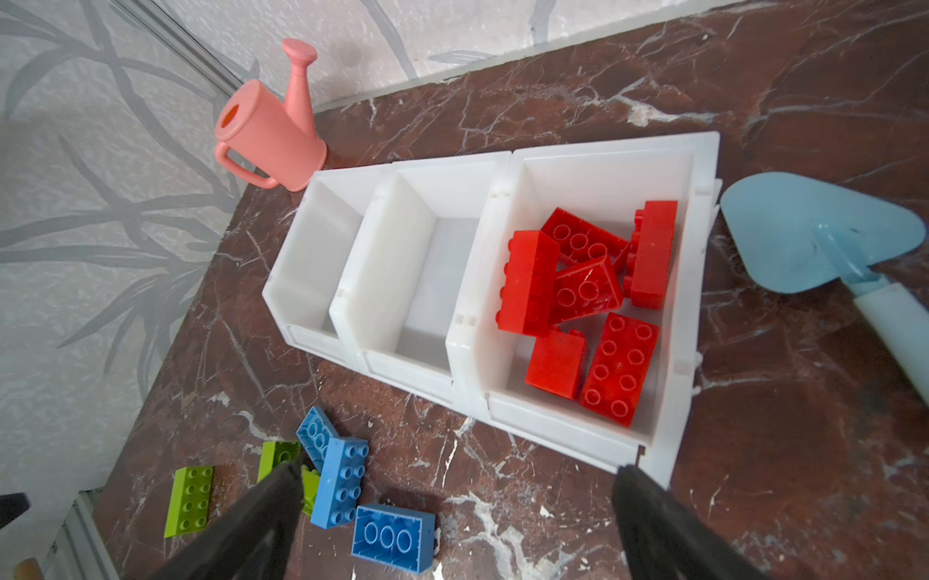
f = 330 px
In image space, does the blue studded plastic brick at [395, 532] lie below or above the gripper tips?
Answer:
below
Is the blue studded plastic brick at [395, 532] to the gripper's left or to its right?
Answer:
left
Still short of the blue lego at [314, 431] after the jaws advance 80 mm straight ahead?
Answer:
yes
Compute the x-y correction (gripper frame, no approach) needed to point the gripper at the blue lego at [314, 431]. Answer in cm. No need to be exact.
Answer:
left 14 cm / down 19 cm
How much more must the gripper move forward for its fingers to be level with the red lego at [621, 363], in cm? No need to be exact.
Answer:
11 cm
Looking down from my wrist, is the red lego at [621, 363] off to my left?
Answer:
no
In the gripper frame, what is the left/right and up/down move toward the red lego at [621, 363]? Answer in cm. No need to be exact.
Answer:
right 11 cm / down 5 cm
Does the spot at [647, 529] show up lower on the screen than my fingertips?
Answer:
yes
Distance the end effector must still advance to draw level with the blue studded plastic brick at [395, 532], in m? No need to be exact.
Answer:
0.08 m
